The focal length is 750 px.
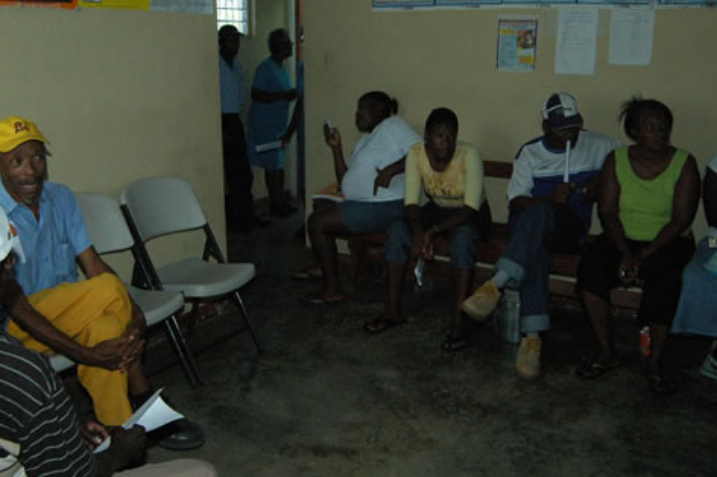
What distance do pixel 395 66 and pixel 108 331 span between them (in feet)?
10.1

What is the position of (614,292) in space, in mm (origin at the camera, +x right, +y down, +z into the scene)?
(1598, 336, 4759)

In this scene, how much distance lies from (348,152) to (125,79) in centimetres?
198

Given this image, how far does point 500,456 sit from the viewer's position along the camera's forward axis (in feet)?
10.1

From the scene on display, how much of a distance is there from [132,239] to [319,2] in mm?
2525

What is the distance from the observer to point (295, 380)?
147 inches

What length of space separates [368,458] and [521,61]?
9.23 ft

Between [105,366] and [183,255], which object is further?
[183,255]

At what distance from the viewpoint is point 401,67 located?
204 inches

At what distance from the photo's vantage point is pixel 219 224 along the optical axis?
15.5 ft

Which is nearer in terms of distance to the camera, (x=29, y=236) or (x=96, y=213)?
(x=29, y=236)

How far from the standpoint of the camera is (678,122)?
4.43 meters

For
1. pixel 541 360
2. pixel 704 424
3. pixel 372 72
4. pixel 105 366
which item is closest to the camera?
pixel 105 366

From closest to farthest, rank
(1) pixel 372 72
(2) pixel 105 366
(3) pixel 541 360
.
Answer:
(2) pixel 105 366, (3) pixel 541 360, (1) pixel 372 72

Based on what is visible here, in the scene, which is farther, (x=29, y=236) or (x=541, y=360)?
(x=541, y=360)

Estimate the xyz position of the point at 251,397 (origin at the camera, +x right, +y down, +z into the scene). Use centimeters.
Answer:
(-51, 75, 356)

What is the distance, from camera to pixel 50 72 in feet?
11.6

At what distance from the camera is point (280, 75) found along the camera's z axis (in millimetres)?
6621

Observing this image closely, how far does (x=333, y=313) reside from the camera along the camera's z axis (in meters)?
4.64

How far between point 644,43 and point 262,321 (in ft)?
9.12

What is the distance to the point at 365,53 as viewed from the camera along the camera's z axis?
5.28 m

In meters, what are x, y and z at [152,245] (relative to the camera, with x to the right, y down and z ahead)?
(-1.17, 0.04, 4.25)

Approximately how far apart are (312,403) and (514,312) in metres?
1.33
